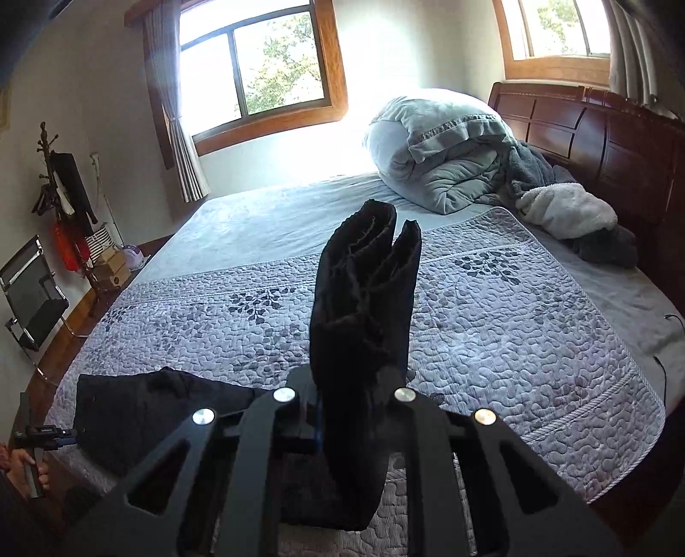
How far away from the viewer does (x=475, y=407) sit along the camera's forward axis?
0.33m

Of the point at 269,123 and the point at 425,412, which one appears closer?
the point at 425,412

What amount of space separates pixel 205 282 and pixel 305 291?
38.2 cm

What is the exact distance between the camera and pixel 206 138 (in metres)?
1.76

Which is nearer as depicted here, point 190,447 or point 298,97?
point 190,447

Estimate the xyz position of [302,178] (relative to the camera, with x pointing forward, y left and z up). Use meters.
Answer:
(2.030, 0.343, 0.843)

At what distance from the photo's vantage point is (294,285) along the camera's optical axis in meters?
0.68

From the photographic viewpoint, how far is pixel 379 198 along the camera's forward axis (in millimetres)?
1135

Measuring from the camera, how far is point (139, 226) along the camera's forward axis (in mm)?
2108

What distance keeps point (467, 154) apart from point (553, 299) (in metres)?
0.68

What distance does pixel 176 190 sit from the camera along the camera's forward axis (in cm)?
197.8

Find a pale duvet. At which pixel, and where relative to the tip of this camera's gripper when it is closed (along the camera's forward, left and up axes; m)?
(437, 150), offset (0.701, -0.338, 0.510)

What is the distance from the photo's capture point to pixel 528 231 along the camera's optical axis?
0.64 metres

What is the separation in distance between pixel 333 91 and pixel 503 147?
1.45m

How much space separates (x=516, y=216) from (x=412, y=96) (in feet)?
2.12

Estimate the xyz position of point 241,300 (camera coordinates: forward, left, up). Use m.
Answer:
(0.668, 0.273, -0.050)

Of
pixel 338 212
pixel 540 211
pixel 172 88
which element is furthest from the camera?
pixel 172 88

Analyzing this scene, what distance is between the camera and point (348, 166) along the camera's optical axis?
6.539 feet
